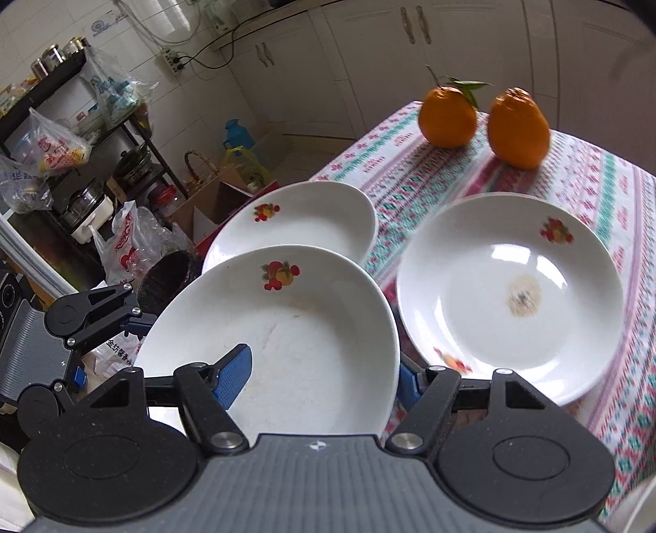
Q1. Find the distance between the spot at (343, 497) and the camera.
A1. I'd estimate 0.042 meters.

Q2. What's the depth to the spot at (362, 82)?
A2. It's roughly 1.042 meters from the lens.

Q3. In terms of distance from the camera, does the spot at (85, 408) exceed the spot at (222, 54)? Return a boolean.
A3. false

